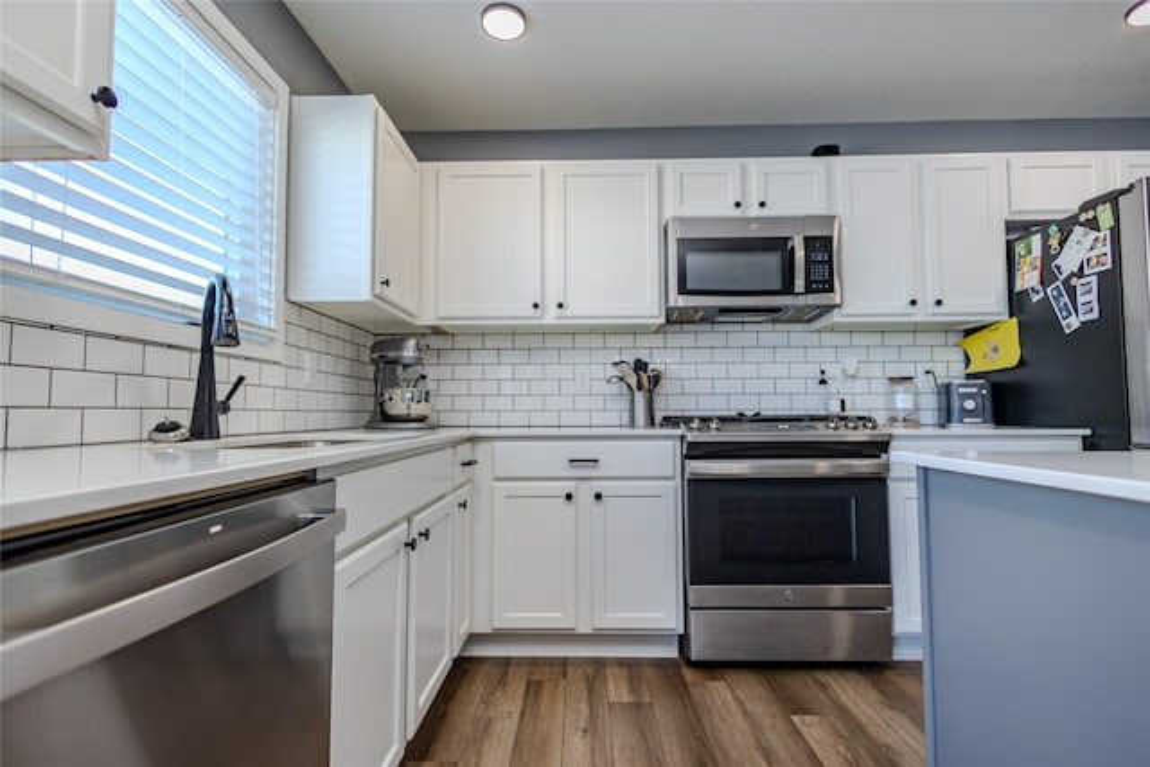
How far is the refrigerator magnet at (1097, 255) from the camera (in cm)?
213.1
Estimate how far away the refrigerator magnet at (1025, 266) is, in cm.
244.3
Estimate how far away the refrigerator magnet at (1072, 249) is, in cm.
222.3
